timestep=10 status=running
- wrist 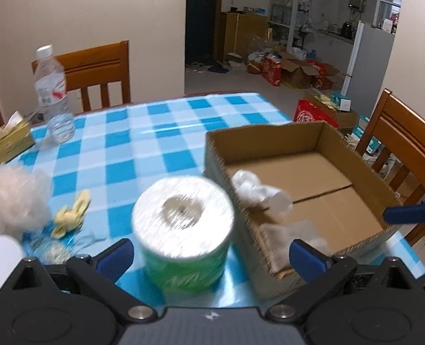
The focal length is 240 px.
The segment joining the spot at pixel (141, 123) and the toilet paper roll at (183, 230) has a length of 39.5 centimetres.
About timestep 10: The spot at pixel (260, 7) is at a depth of 335.9 centimetres.
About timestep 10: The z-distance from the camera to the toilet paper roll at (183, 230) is 21.2 centimetres.
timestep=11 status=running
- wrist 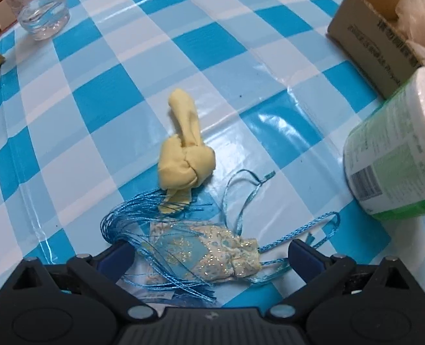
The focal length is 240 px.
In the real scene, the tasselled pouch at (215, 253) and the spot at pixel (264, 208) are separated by 5.4 centimetres, point to point.
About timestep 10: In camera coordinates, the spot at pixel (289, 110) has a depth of 242.5 centimetres.
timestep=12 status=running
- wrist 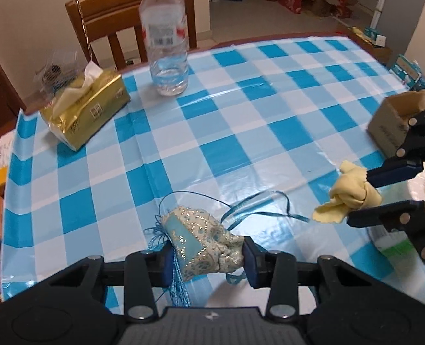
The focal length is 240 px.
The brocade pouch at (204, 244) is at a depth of 13.4 centimetres.
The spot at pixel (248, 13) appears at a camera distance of 233.6 centimetres.
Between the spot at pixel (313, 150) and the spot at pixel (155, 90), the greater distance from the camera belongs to the spot at pixel (155, 90).
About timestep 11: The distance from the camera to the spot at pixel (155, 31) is 22.1 centimetres.
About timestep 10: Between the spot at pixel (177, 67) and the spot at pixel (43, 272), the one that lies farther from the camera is the spot at pixel (177, 67).
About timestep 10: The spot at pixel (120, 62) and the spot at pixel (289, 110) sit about 201.5 centimetres from each other.
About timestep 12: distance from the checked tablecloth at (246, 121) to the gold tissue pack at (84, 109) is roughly 25.0 centimetres
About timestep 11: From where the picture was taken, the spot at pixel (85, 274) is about 7.7 centimetres away.
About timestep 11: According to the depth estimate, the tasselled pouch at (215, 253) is 14.0 centimetres from the camera.
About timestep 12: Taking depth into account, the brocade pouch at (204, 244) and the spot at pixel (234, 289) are 13.4 centimetres apart.
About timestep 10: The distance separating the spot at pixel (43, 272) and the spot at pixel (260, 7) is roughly 443.8 centimetres.
